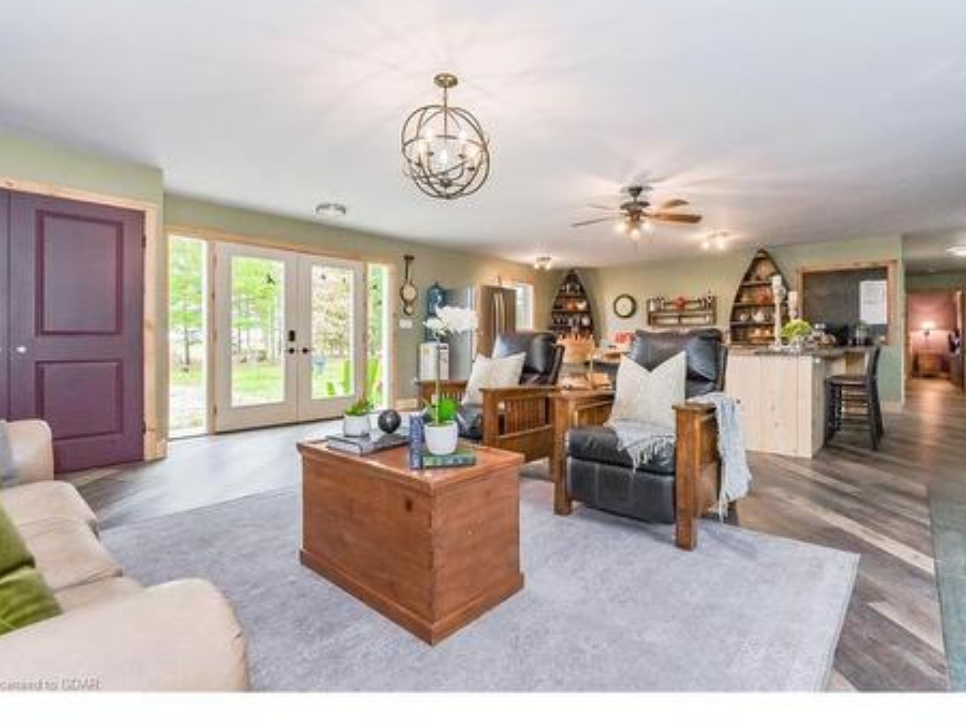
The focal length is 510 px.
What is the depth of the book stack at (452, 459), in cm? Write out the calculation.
Edge pixels: (420, 461), (476, 456)
Real span ≈ 20.0 cm
Apparent span = √((476 - 420)² + (461 - 456)²) = 56 px
Depth = focal length × real span / apparent span = 510 × 20.0 / 56 = 182.1 cm
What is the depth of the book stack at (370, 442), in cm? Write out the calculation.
Edge pixels: (326, 446), (407, 440)
Real span ≈ 33.0 cm
Apparent span = √((407 - 326)² + (446 - 440)²) = 81 px
Depth = focal length × real span / apparent span = 510 × 33.0 / 81 = 207.8 cm
